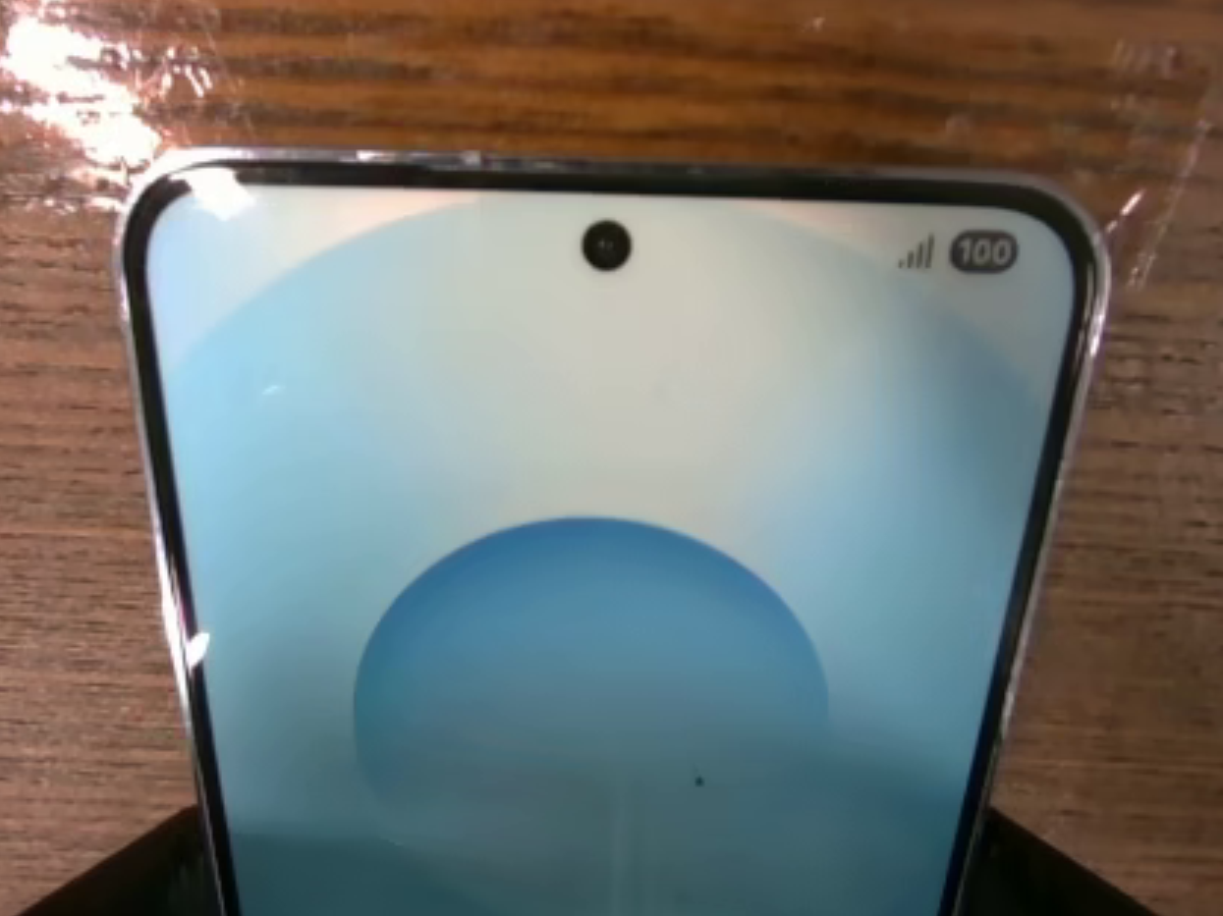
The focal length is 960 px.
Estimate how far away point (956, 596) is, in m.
0.075
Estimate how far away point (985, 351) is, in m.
0.069
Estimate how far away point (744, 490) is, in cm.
7.1
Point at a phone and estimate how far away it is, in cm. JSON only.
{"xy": [608, 425], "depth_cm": 6.9}
